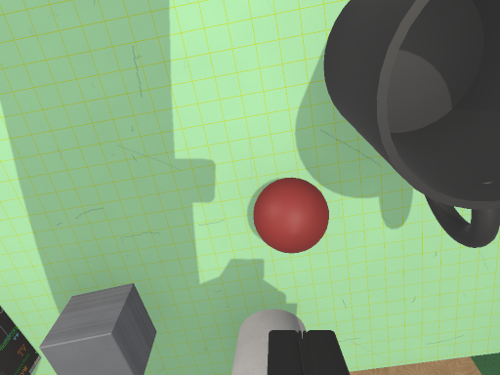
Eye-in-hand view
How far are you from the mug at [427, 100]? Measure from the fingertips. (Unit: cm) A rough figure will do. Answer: My estimate: 14 centimeters.
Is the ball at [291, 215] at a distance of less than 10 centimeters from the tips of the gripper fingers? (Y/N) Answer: Y
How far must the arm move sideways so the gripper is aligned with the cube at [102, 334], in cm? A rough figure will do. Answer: My estimate is 10 centimeters to the left.
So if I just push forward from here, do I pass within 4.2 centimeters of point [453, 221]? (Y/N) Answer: N
